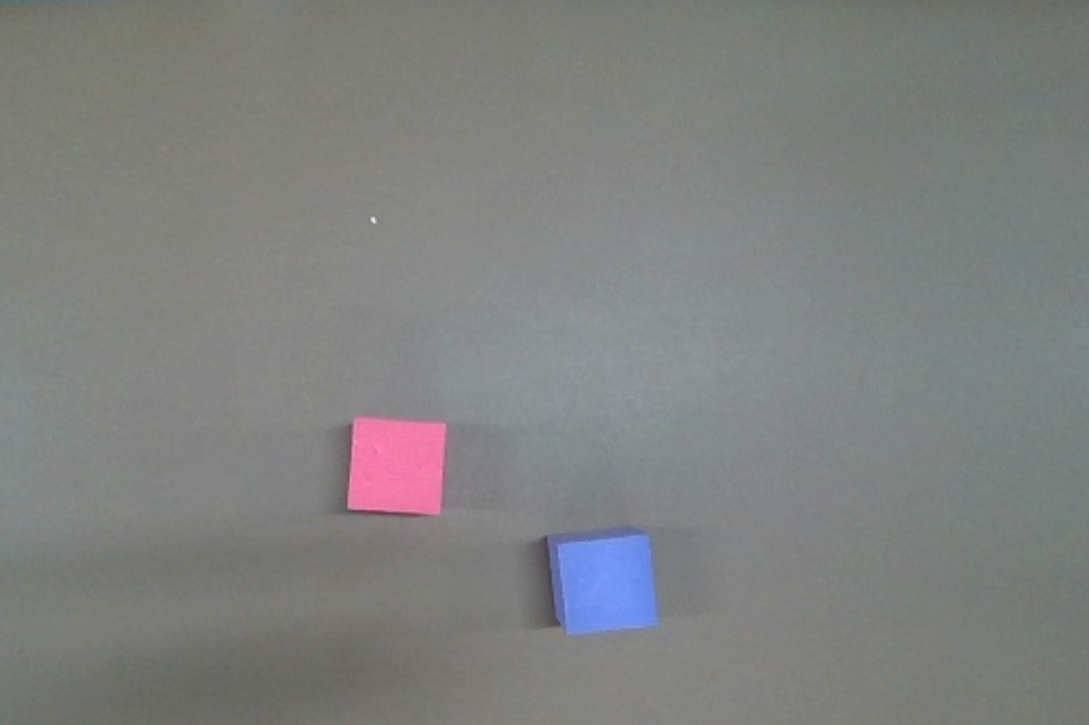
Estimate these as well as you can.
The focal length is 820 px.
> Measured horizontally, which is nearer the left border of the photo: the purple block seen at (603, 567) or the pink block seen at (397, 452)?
the pink block
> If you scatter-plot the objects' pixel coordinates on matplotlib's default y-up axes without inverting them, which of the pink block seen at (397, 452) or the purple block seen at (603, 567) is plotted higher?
the purple block
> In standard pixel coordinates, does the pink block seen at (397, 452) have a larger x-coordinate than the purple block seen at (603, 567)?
no
